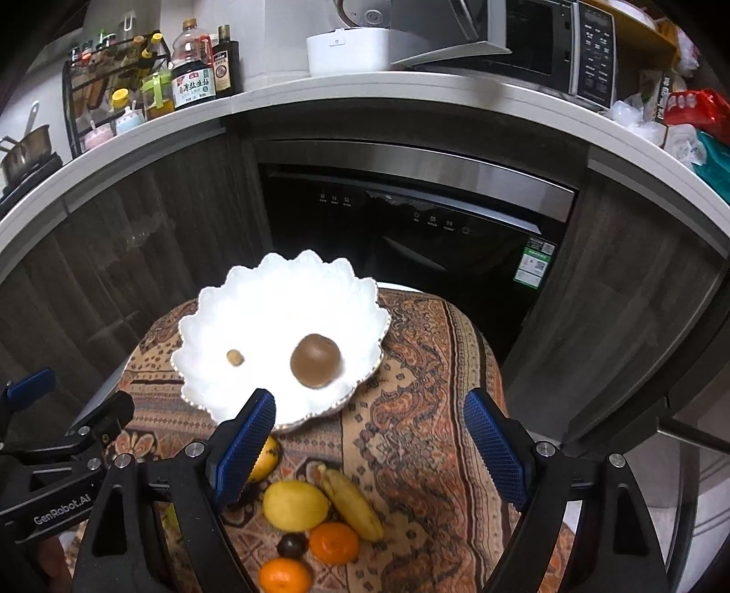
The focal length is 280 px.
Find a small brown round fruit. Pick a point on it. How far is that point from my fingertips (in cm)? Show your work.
Where the fingertips would meet: pixel (371, 391), depth ≈ 12.9 cm
Small brown round fruit: pixel (315, 363), depth ≈ 32.0 cm
Forward = object depth - fingertip depth = 32.0 - 12.9 = 19.1 cm
Right of the fingertips ≈ -6.3 cm
Down from the fingertips ≈ 2.1 cm
Total distance = √(forward² + right² + down²) = √(19.1² + (-6.3)² + 2.1²) = 20.2 cm
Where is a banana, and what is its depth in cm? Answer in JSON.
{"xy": [341, 491], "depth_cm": 23.5}
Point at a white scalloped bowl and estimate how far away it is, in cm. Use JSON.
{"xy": [264, 307], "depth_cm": 41.7}
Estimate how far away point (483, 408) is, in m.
0.093
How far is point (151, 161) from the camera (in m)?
0.332
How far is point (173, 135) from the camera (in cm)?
34.5
